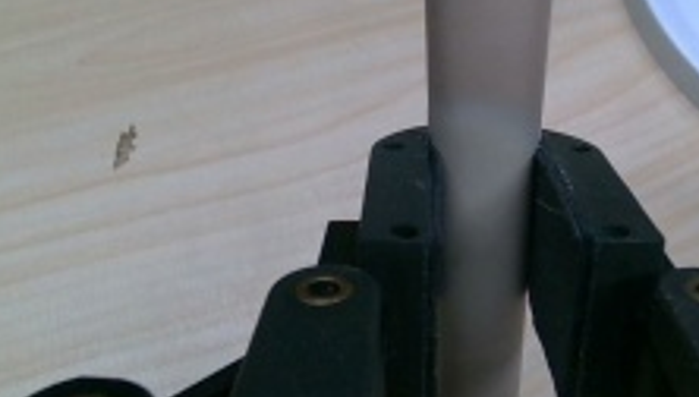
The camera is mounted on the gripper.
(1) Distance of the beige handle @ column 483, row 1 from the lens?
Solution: 0.081 metres
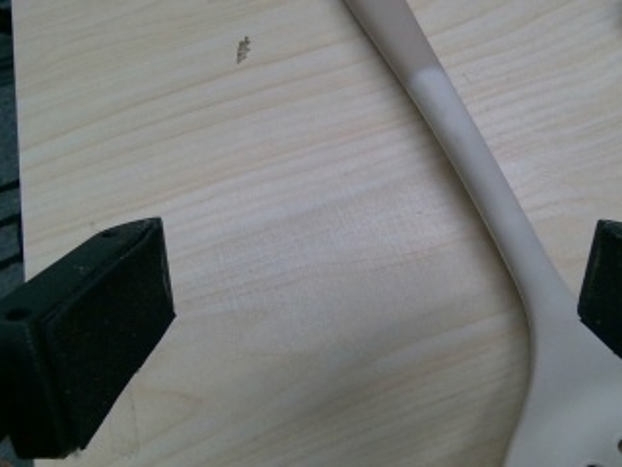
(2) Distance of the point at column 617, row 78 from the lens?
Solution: 0.163 metres
